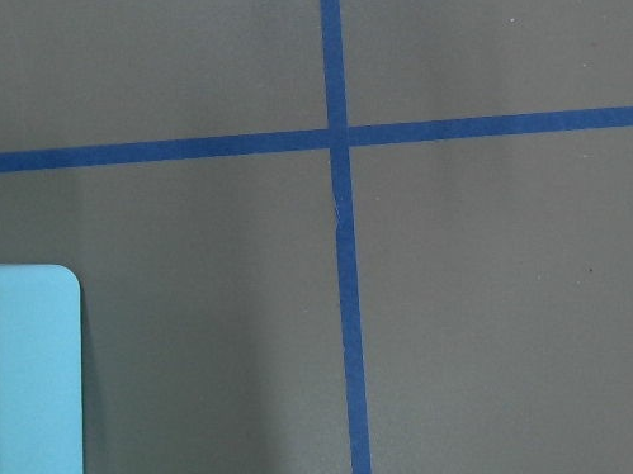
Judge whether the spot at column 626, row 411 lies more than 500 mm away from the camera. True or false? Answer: false
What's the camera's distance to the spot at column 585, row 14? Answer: about 302 mm
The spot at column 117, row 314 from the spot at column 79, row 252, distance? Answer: about 38 mm
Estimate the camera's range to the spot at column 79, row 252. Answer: about 315 mm
